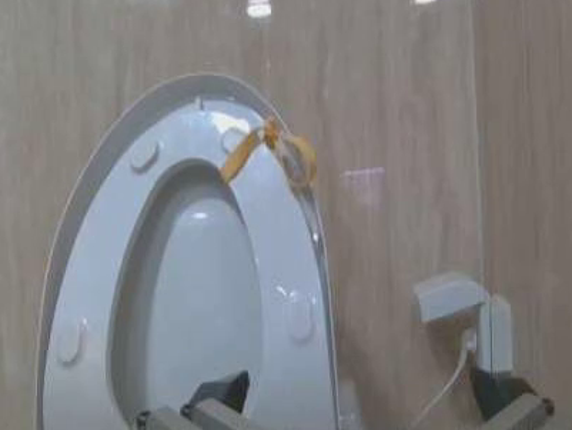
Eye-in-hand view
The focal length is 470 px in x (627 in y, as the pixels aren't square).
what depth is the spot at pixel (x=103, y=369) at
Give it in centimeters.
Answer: About 59.9 cm.
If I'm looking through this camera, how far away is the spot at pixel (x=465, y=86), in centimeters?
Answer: About 89.1 cm.
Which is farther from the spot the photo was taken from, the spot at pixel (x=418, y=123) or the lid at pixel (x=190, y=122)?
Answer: The spot at pixel (x=418, y=123).
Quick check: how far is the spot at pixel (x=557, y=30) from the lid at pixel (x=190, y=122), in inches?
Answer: About 19.4 in.
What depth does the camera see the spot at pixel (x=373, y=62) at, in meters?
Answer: About 0.912 m.
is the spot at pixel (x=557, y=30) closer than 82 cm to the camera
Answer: Yep.
